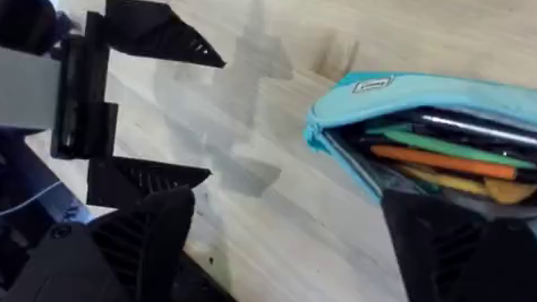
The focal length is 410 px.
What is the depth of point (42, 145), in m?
0.796
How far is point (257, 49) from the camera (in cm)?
48.4
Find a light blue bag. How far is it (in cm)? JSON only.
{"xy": [372, 94], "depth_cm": 34.3}
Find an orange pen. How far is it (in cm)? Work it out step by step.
Location: (487, 169)
Edge pixels: (370, 149), (515, 174)
Apparent size = sqrt((515 - 370)^2 + (174 - 149)^2) = 147 px
Real size ≈ 11.3 cm
Depth = focal length * real size / apparent size = 410 * 11.3 / 147 = 31.5 cm
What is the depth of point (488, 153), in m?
0.309
